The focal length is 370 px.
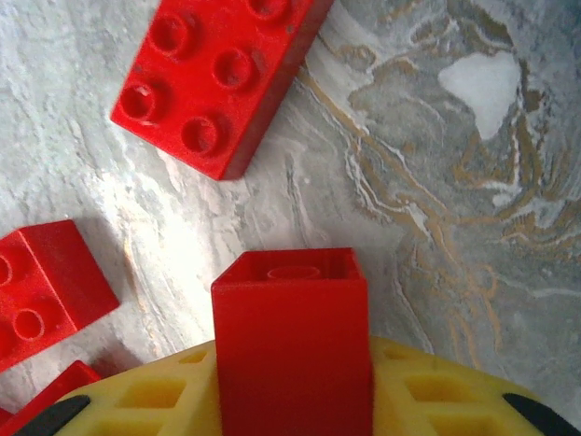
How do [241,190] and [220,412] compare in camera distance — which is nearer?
[220,412]

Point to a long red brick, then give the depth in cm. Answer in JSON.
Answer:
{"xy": [221, 73], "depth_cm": 8.2}

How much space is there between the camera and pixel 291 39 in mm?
81

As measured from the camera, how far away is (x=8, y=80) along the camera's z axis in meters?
0.11

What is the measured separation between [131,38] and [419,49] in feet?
0.26

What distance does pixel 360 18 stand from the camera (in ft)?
0.31

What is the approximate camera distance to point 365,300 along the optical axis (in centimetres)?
7.0

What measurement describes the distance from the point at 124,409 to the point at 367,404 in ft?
0.15

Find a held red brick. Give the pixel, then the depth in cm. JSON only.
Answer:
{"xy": [291, 313], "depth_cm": 7.1}

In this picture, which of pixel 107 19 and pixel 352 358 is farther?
pixel 107 19

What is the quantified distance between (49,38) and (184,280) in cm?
8.2

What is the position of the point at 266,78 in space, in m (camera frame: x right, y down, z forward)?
(-0.005, -0.031, 0.082)

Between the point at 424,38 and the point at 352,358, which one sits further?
the point at 424,38

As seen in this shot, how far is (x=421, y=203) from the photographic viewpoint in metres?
0.10

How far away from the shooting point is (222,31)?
82mm

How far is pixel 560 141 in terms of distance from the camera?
3.63 inches

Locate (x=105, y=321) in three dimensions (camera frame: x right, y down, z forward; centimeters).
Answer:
(-5.9, 3.3, 11.6)

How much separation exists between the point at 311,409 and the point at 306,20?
0.09m

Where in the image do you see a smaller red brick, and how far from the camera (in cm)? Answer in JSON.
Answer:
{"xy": [39, 288], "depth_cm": 9.6}

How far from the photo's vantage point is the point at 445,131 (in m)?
0.10
